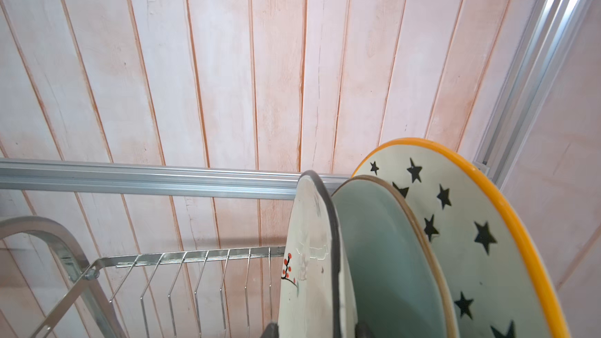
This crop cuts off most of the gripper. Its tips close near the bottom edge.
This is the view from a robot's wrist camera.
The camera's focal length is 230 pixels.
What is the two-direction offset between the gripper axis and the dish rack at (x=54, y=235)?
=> left by 21.8 cm and down by 2.4 cm
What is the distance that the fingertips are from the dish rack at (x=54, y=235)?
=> 24.2 cm
